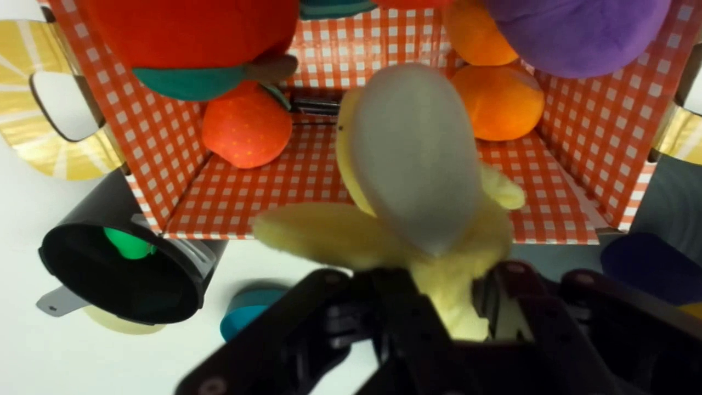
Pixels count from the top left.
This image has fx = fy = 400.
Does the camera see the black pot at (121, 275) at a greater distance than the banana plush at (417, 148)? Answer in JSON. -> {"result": true}
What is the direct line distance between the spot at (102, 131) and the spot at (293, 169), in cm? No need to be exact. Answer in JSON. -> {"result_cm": 11}
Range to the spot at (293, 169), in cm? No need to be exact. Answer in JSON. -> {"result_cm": 26}
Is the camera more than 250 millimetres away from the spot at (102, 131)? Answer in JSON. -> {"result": false}
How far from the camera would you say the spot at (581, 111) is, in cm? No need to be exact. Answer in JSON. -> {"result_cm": 23}
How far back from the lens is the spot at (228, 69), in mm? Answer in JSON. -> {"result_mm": 153}
